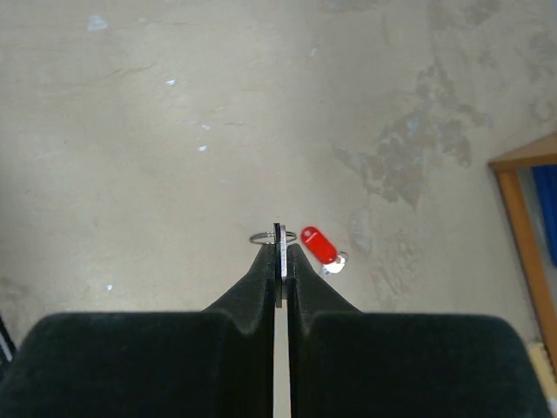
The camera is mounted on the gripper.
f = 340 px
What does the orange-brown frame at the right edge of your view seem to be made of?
Wood
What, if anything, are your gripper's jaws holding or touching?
A thin metal ring
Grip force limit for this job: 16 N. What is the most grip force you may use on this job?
16 N
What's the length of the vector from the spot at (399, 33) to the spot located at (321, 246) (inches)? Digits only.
10.1
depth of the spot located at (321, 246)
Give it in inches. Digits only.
14.7
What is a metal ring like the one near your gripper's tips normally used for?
Keeping keys together
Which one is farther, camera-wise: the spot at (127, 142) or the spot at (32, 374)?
spot at (127, 142)
